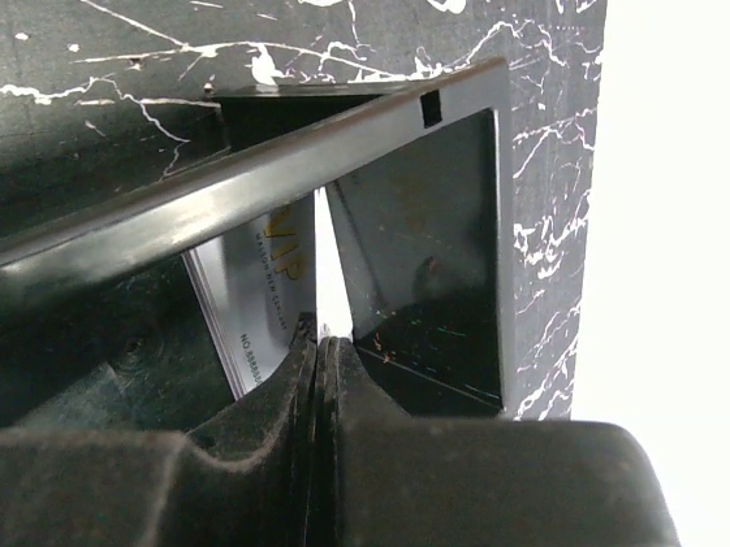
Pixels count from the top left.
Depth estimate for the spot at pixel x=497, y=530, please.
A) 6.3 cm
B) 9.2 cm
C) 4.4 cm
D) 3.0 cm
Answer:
D)
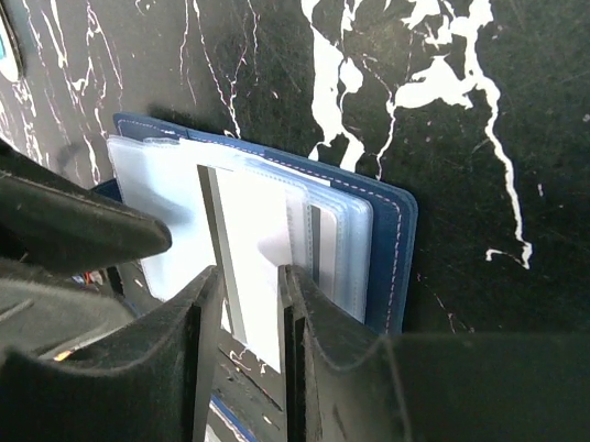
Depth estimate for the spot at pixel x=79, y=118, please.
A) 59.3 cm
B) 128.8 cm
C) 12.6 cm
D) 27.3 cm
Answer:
D)
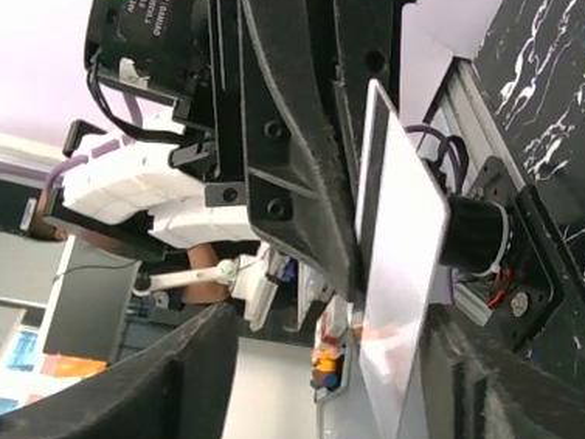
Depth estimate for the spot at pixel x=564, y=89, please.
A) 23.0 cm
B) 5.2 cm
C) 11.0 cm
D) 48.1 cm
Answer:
D)
